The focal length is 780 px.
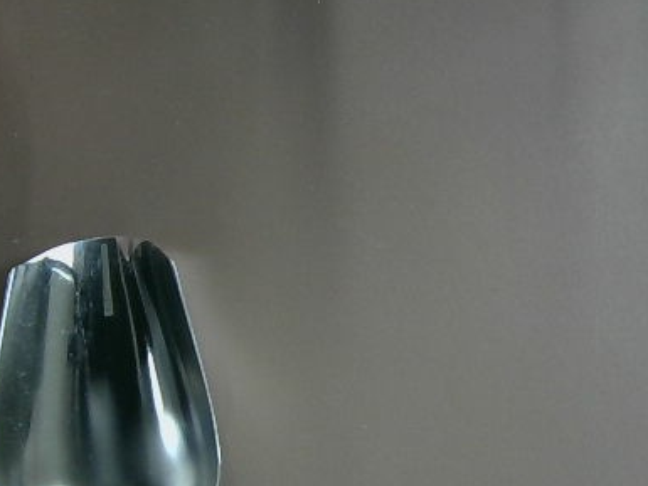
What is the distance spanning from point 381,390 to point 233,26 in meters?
0.183

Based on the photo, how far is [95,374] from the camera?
1.139ft

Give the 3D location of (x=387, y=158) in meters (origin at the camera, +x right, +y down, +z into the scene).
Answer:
(0.030, -0.039, 0.366)

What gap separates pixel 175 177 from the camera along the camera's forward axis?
14.47 inches

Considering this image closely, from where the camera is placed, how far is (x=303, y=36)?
36.8 centimetres

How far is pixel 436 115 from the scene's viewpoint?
36.6cm

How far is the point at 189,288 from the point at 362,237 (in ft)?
0.276

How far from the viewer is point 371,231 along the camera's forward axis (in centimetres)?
36.6

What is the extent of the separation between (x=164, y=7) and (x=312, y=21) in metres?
0.068

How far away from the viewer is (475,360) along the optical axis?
0.365 m

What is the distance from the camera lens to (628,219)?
36.4cm

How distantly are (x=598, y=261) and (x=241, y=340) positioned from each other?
174 millimetres

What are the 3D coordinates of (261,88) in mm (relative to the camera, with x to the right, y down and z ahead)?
(-28, -71, 368)

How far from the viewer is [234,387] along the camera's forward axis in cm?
36.7

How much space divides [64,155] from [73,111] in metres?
0.020

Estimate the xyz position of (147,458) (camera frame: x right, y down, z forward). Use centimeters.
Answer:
(-7.7, 9.4, 34.1)

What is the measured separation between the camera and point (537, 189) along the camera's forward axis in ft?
1.197

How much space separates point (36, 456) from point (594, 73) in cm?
30.5
